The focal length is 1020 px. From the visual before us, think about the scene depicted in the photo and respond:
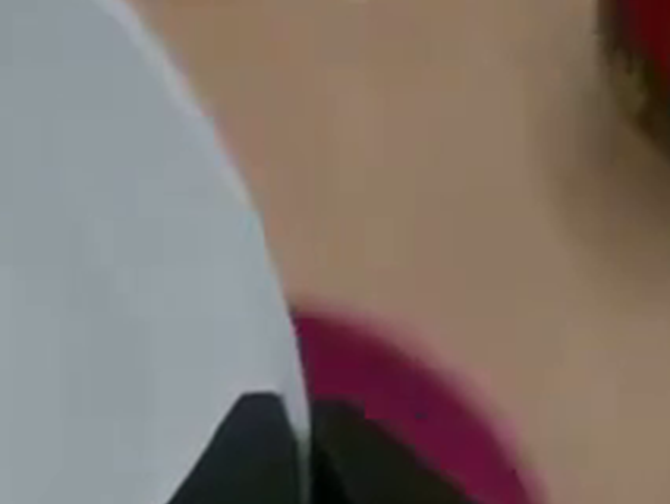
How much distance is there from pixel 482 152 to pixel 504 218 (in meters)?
0.027

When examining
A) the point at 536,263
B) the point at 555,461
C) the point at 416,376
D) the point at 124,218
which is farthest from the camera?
the point at 536,263

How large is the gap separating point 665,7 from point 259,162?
14.2cm

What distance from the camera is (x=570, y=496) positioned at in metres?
0.315

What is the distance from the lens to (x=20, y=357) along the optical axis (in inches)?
4.98

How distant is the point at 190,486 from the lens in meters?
0.082

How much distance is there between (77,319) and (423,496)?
0.194 feet

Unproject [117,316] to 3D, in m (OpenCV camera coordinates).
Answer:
(-0.027, 0.008, 0.122)

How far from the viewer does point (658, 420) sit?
326 mm

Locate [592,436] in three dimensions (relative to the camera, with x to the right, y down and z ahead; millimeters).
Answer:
(78, 57, 323)

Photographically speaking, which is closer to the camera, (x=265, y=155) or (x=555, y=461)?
(x=555, y=461)

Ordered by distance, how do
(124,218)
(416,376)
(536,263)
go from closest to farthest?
(124,218), (416,376), (536,263)

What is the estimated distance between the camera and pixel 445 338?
1.103 ft

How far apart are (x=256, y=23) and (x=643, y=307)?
174 mm

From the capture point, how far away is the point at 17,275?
125mm

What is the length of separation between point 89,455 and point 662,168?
11.15 inches

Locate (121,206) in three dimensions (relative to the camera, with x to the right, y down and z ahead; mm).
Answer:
(-25, -5, 118)

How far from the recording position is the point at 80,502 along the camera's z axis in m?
0.125

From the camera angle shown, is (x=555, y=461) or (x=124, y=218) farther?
(x=555, y=461)

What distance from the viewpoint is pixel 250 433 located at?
9.3cm

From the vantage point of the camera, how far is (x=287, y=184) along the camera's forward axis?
1.185 ft
